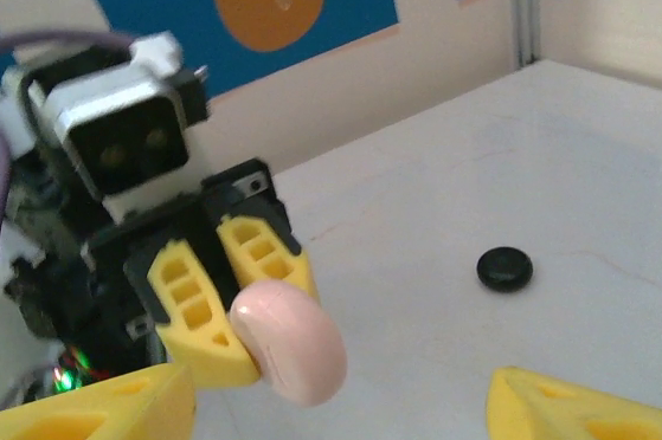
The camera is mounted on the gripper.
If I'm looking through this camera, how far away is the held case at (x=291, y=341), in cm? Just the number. 14.6
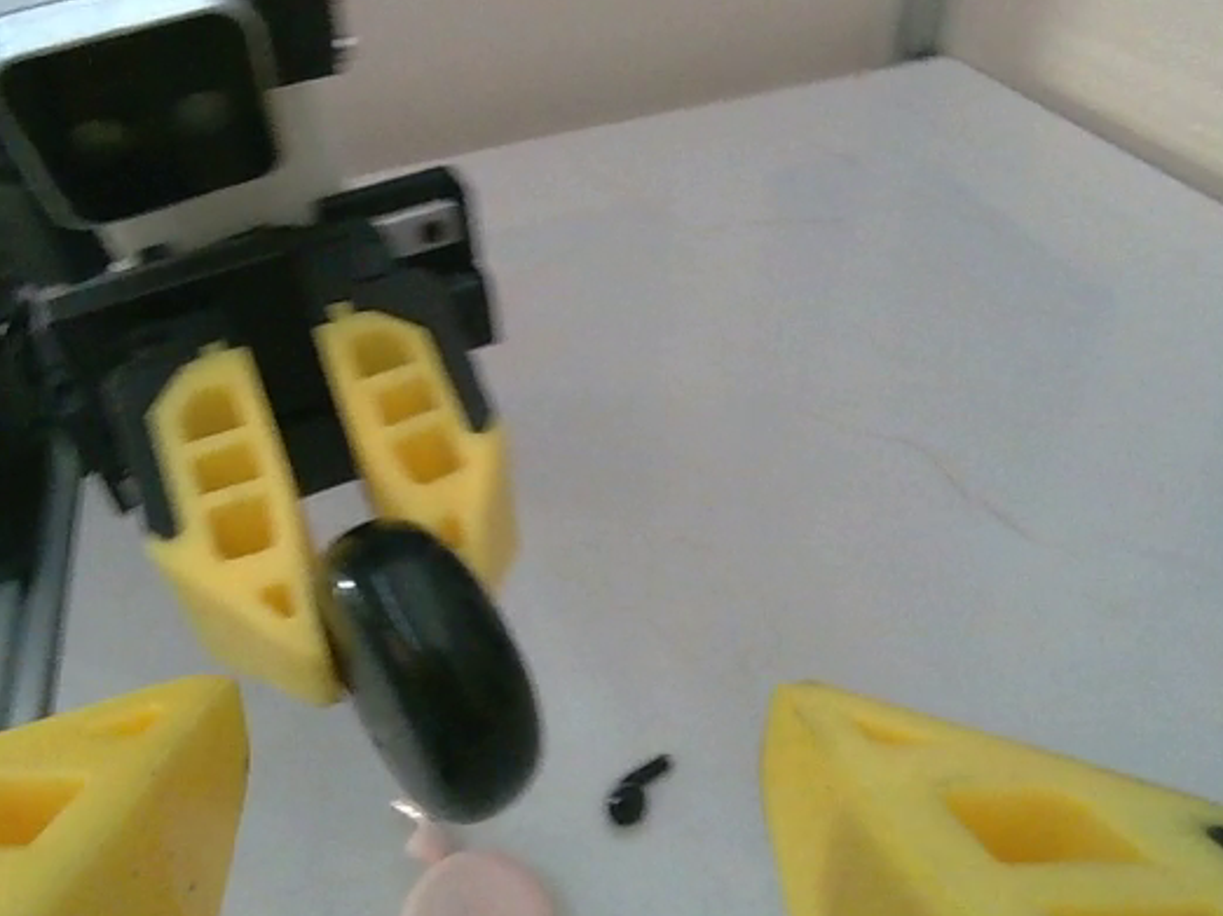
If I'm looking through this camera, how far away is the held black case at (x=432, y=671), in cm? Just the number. 12.8
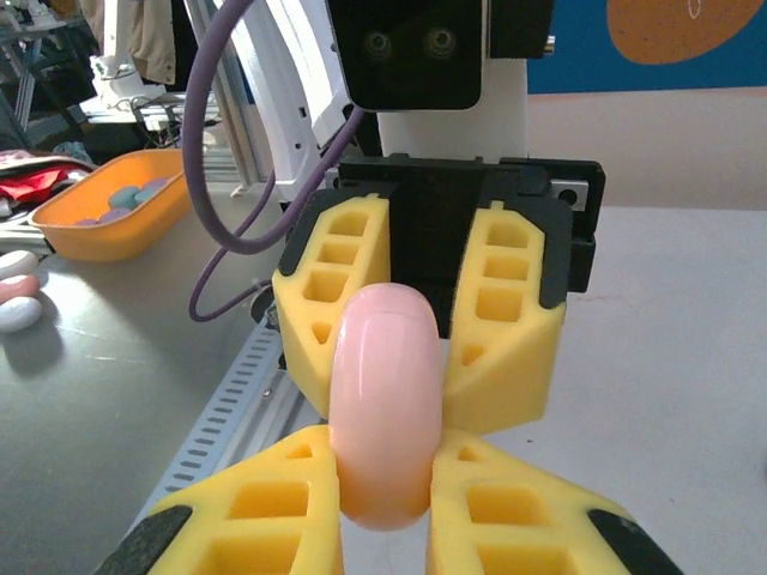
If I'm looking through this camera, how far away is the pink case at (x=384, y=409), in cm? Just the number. 7.3
